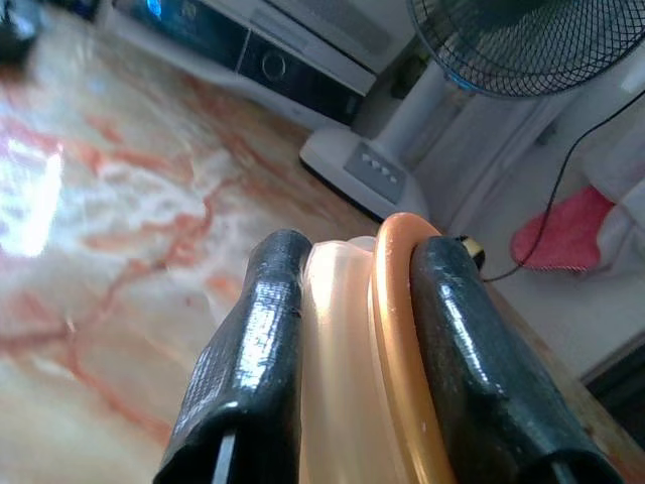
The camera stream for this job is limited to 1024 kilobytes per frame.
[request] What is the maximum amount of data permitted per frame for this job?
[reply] 1024 kilobytes
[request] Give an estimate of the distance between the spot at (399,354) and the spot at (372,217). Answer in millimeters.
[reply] ~569 mm
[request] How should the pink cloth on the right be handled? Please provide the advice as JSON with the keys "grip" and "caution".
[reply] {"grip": "Pinch a fold of the fabric gently and lift it slowly.", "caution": "Avoid catching the nearby black cord."}
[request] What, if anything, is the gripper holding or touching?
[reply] Translucent and orange curved-edged items
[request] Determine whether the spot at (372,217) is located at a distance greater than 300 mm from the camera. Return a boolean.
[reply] True
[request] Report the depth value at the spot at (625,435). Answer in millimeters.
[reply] ~553 mm
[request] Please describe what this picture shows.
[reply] The picture shows two black gripper fingers above a glossy, marble-patterned surface, with an electric fan and a white and black appliance in the background.
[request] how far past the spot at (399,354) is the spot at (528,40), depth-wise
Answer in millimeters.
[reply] ~506 mm
